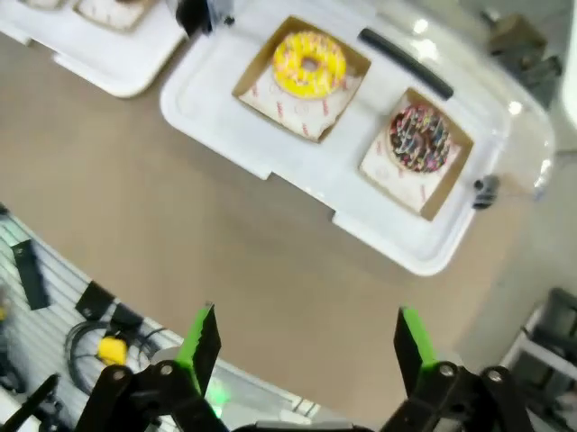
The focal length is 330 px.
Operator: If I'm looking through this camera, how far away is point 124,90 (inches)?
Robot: 14.8 inches.
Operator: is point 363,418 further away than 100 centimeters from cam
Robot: Nope.
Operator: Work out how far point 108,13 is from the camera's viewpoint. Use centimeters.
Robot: 37.8 centimeters.
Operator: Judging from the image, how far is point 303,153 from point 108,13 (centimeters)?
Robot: 38.4 centimeters.
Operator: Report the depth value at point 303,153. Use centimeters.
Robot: 42.0 centimeters.
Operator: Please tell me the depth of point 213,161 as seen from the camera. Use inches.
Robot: 16.6 inches.
